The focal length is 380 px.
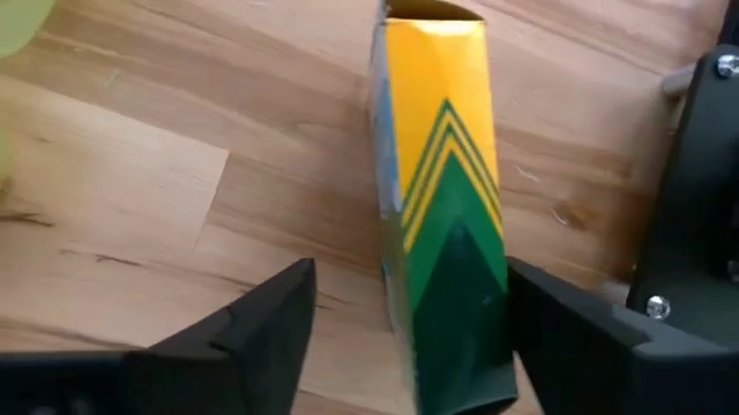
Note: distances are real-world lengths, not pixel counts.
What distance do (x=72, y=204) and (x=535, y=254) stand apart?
19.9cm

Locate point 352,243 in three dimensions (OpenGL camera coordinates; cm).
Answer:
(-1.0, -1.5, -16.4)

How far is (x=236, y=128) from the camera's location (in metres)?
0.157

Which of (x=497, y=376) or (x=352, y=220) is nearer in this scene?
(x=497, y=376)

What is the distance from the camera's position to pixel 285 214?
0.526 ft

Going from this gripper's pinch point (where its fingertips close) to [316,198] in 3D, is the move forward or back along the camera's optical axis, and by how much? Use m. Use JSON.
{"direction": "forward", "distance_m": 0.053}

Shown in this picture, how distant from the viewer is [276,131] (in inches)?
6.29

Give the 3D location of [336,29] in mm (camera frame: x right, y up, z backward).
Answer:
(-18, 78, -163)

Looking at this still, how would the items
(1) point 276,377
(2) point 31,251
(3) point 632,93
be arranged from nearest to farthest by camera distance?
(1) point 276,377 < (2) point 31,251 < (3) point 632,93

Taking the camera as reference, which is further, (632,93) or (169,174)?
(632,93)

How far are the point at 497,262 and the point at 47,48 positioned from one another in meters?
0.185

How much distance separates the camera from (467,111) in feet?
0.285

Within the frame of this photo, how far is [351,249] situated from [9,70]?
0.152 m

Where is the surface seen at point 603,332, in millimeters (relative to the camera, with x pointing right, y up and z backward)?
(39, -21, -64)

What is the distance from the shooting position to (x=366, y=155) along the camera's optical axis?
6.49 inches

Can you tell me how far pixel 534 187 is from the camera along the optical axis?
0.175m

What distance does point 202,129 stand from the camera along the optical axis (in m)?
0.155

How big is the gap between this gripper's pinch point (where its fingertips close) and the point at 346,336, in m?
0.070

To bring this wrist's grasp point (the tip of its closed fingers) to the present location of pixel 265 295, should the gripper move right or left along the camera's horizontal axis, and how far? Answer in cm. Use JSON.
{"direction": "left", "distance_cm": 3.4}

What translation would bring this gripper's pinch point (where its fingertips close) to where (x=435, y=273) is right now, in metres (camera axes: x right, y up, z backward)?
(0.003, 0.003, 0.022)

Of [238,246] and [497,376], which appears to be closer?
[497,376]

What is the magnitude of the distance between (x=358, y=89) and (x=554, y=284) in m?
0.116

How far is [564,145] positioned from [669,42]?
7.7 cm

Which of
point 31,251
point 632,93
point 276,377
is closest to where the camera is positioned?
point 276,377

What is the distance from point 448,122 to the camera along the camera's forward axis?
86mm

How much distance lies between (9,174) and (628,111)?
0.884 ft

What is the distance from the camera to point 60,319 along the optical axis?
14.8cm
